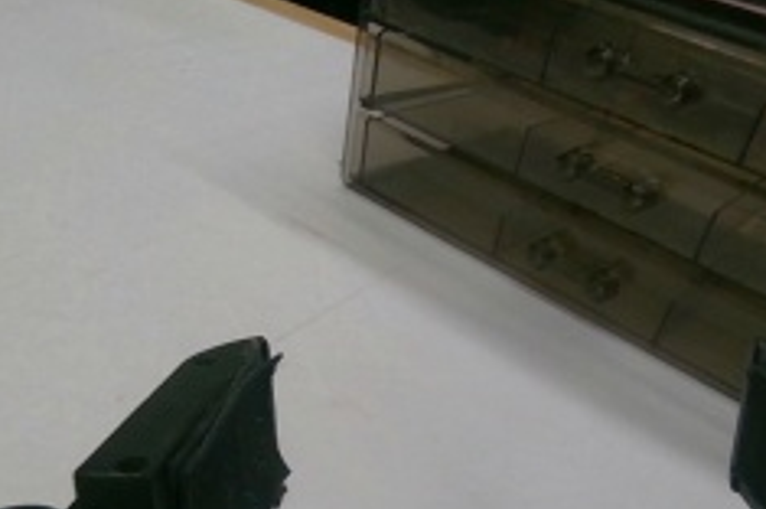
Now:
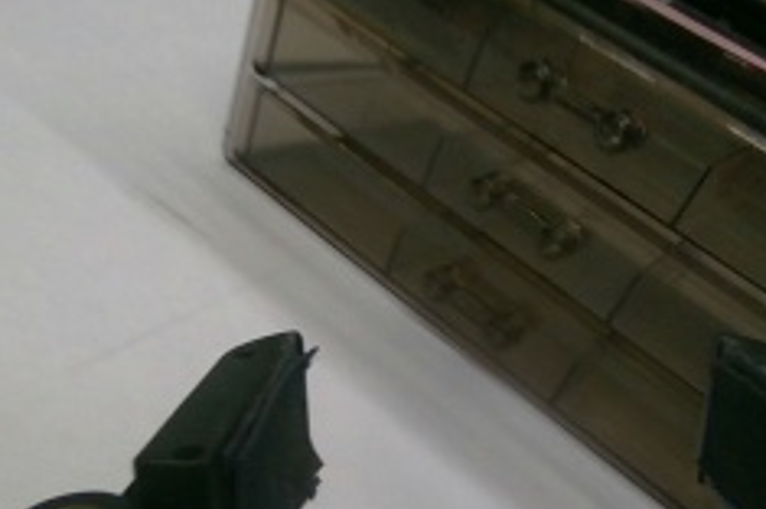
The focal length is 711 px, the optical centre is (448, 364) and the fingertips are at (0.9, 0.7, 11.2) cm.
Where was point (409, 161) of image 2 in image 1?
[502, 155]
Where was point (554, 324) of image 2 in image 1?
[648, 272]
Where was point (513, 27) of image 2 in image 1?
[576, 25]
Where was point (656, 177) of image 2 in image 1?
[719, 124]
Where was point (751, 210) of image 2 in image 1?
out of view
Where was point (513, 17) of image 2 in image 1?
[576, 18]
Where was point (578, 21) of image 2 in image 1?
[631, 7]
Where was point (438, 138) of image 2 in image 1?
[525, 130]
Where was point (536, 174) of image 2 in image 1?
[615, 144]
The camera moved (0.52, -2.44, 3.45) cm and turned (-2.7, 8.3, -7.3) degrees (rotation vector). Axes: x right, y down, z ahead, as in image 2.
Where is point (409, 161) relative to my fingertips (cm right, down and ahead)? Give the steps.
Match in image 1: (502, 155)
Lens distortion: small
Corrected for the turn = (502, 155) rotated by (2.7, -8.3, 7.3) degrees = (428, 121)
Shift in y = 121 − 161 = -40 px
Pixels from centre = 121 − 364 = -243 px
Depth = (focal length × move down − pixels from centre × move ahead) ÷ shift = (711 × (-2.44) − (-243) × 3.45) ÷ (-40) = (-1734.84 − (-838.35)) ÷ (-40) = -896.49 ÷ (-40) = 22.4 cm
Right of the camera = (x − centre x) × depth ÷ focal length = (409 − 448) × 22.4 ÷ 711 = -1.2 cm
Down from the camera = (y − centre y) × depth ÷ focal length = (161 − 364) × 22.4 ÷ 711 = -6.4 cm
Offset = (right, down, depth) − fingertips = (-1.2, -6.4, 22.4) − (0.9, 0.7, 11.2) = (-2.1, -7.1, 11.2) cm
Between the fingers? no
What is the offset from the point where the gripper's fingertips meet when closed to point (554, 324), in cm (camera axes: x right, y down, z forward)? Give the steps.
Match in image 1: (648, 272)
Lens distortion: small
Corrected for the turn = (648, 272) rotated by (2.7, -8.3, 7.3) degrees = (553, 260)
Shift in y = 260 − 324 = -64 px
Pixels from centre = 260 − 364 = -104 px
Depth = (focal length × move down − pixels from centre × move ahead) ÷ shift = (711 × (-2.44) − (-104) × 3.45) ÷ (-64) = (-1734.84 − (-358.8)) ÷ (-64) = -1376.04 ÷ (-64) = 21.5 cm
Right of the camera = (x − centre x) × depth ÷ focal length = (554 − 448) × 21.5 ÷ 711 = 3.2 cm
Down from the camera = (y − centre y) × depth ÷ focal length = (324 − 364) × 21.5 ÷ 711 = -1.2 cm
Offset = (right, down, depth) − fingertips = (3.2, -1.2, 21.5) − (0.9, 0.7, 11.2) = (2.3, -1.9, 10.3) cm
Between the fingers? no
